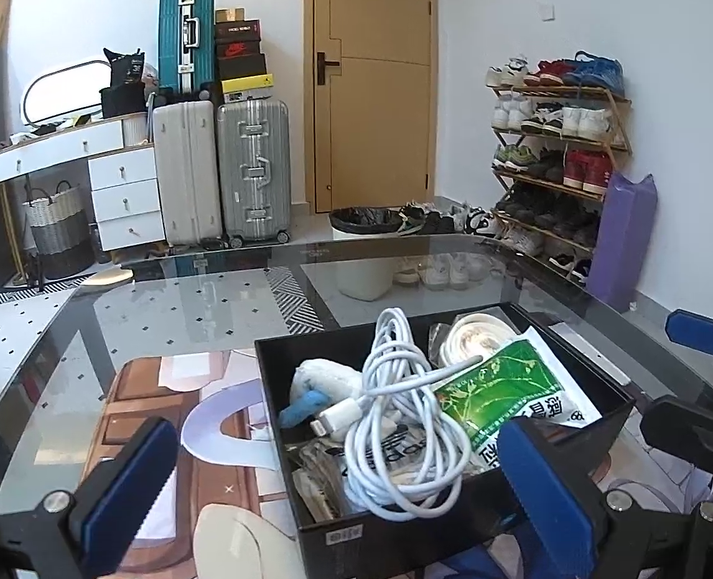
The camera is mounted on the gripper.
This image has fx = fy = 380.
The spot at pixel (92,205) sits 65.3 inches from the camera.
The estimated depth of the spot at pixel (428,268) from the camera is 21.7 inches.
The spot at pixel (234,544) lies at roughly 6.2 inches from the camera.
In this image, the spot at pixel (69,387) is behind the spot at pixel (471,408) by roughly 3.3 inches.
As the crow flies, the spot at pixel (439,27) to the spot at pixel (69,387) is 112.8 inches.
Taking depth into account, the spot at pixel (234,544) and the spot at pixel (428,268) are 18.0 inches apart.
